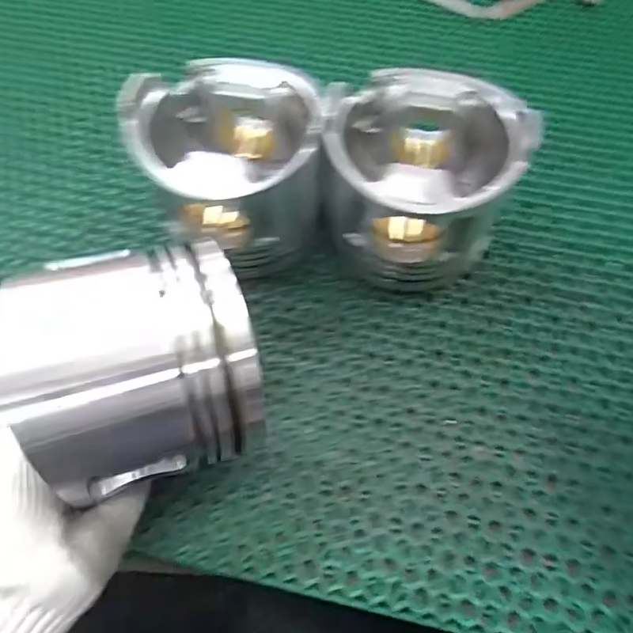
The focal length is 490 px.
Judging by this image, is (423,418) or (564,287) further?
(564,287)

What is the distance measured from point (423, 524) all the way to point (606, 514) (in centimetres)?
10.2

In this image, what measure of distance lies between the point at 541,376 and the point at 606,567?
0.107 metres

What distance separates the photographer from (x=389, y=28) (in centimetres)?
45.9

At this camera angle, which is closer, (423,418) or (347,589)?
(347,589)

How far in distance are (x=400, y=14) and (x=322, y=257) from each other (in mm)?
288

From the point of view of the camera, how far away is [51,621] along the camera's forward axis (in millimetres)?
197

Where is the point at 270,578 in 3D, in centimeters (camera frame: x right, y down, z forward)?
(-2.5, 14.0, 25.9)

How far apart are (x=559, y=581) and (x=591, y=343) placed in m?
0.143

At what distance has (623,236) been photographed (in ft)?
1.167

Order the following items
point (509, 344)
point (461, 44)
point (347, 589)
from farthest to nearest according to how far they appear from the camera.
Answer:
point (461, 44), point (509, 344), point (347, 589)

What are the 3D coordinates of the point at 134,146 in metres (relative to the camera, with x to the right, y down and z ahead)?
(-0.102, -0.095, 0.272)

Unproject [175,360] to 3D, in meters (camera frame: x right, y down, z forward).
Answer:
(-0.058, 0.018, 0.199)

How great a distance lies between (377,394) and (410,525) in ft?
0.249

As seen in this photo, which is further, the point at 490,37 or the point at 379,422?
the point at 490,37

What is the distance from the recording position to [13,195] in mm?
371

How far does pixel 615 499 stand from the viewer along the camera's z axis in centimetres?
27.3

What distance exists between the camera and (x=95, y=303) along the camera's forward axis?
7.81 inches

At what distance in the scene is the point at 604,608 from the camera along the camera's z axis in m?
0.249

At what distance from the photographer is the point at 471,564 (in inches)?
10.21

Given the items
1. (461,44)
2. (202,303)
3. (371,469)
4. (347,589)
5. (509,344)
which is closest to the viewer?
(202,303)

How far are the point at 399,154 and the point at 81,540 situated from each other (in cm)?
27.6

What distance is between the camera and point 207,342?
0.201m
